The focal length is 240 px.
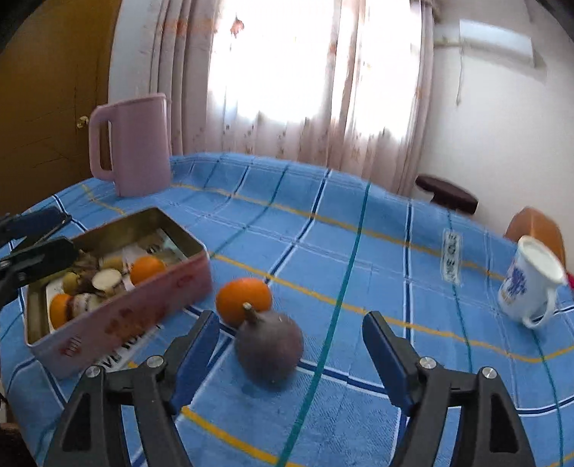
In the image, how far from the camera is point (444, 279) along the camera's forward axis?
0.886 ft

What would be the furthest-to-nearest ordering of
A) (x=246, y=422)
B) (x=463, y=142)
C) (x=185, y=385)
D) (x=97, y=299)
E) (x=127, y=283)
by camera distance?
(x=463, y=142)
(x=127, y=283)
(x=97, y=299)
(x=246, y=422)
(x=185, y=385)

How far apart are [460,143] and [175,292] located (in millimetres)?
2554

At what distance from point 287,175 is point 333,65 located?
115.4 centimetres

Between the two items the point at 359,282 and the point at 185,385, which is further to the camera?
the point at 359,282

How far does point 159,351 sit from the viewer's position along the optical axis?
154 millimetres

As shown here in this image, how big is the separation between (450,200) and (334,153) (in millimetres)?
1029

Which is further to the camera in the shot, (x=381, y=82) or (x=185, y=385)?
(x=381, y=82)

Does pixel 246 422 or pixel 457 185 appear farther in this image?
pixel 457 185

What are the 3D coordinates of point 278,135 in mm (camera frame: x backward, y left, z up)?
(-1236, 47, 547)

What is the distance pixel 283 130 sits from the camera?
1236 mm

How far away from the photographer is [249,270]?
0.255 meters

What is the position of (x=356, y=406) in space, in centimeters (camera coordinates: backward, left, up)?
(-13.0, -5.0, -12.3)

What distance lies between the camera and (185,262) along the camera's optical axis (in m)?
0.185

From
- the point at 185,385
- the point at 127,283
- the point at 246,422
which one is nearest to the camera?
the point at 185,385

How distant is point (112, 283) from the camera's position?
6.73 inches

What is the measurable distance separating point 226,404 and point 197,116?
1120 mm

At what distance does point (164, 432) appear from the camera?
37 mm

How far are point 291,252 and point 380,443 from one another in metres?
0.230

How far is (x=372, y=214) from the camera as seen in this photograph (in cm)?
35.1

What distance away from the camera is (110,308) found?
136mm

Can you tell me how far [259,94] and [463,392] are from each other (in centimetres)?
130.6

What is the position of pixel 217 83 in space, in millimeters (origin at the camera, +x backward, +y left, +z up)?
(-917, 327, 718)
